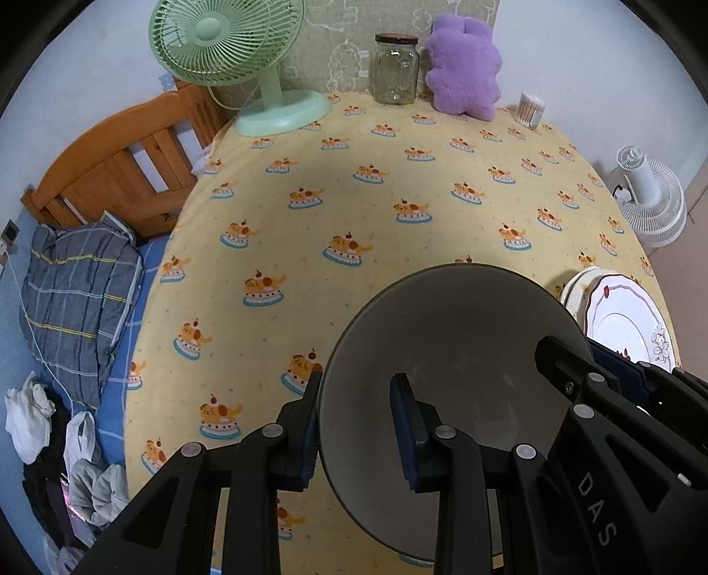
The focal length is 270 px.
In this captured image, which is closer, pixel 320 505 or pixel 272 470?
pixel 272 470

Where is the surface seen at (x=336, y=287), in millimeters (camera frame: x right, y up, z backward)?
(-18, 18, -230)

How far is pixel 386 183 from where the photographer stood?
286 mm

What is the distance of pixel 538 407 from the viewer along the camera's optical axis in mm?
113

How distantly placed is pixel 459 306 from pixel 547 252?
21.3 cm

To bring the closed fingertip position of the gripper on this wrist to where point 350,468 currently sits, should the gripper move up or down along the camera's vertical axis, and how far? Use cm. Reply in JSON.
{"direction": "down", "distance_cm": 2.7}

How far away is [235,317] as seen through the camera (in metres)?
0.22

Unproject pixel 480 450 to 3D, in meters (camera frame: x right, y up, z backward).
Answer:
(0.039, -0.045, -0.071)

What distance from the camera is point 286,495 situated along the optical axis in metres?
0.16

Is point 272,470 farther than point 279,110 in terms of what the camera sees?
No

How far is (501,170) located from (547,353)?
31.4 cm

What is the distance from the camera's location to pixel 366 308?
0.351 feet

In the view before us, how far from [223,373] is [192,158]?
2.024 feet

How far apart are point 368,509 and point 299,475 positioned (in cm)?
4.1

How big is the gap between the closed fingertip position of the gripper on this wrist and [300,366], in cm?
8.4

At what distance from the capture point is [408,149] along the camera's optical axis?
31.9cm

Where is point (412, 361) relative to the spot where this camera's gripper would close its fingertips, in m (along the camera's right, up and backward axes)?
(0.028, 0.009, -0.003)

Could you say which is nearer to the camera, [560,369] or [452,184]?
[560,369]

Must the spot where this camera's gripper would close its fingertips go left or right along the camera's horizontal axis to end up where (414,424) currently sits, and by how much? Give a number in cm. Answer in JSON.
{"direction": "right", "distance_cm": 1.9}

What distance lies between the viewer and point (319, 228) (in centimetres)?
25.9

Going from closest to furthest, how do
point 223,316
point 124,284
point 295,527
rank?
1. point 295,527
2. point 223,316
3. point 124,284

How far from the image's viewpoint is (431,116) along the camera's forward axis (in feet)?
1.21

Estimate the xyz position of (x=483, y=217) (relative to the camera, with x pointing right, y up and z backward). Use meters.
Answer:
(0.139, 0.100, -0.264)

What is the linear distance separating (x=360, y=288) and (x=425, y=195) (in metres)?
0.14

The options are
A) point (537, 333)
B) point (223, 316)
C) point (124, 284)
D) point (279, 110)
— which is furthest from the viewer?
point (124, 284)

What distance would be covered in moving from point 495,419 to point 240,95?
0.66 meters

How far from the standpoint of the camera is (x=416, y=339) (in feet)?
0.42
